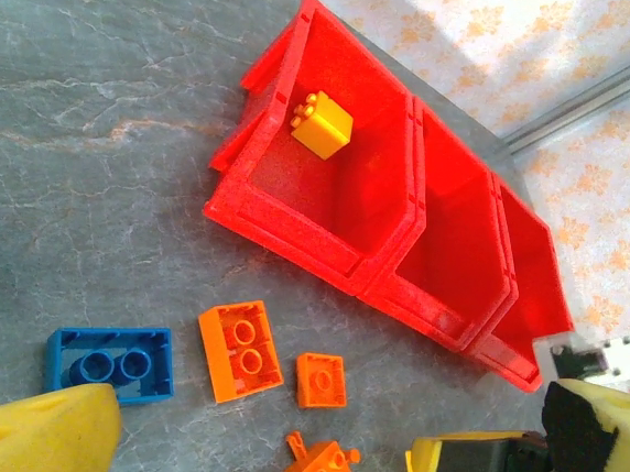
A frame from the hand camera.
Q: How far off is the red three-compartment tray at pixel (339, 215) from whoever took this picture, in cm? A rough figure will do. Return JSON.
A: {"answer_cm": 35}
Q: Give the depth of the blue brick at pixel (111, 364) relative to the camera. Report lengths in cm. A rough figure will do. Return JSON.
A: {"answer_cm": 18}
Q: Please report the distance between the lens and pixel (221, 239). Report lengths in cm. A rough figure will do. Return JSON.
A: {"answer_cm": 28}
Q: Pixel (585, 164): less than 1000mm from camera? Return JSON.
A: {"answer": true}
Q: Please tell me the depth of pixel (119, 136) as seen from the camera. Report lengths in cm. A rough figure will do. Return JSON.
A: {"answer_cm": 26}
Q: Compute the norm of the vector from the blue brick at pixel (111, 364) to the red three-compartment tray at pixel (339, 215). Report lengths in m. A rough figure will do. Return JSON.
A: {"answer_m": 0.21}
